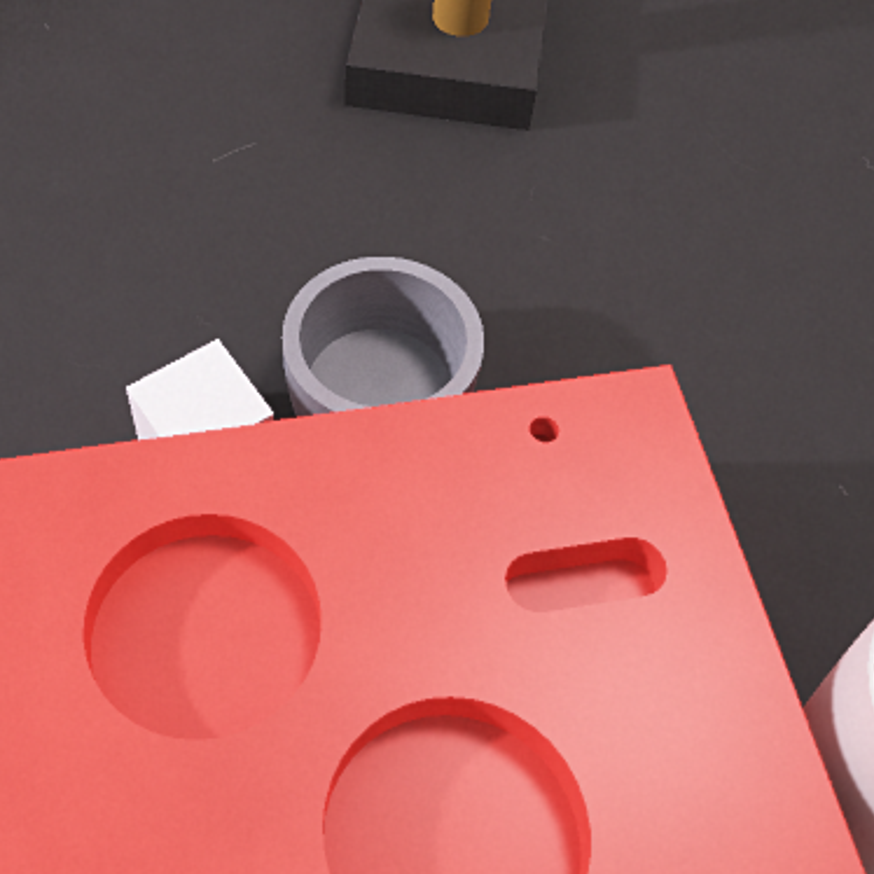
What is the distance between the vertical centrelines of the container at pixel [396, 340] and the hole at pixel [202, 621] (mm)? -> 92
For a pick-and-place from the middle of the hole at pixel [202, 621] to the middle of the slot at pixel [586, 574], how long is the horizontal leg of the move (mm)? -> 79
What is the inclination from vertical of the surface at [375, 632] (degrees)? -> 90
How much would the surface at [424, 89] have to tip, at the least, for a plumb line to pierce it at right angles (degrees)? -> 90
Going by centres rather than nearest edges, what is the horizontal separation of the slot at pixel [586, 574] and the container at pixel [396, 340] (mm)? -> 83
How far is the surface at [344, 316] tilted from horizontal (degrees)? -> 85
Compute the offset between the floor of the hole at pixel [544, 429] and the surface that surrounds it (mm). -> 8
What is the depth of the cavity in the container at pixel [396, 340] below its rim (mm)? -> 24
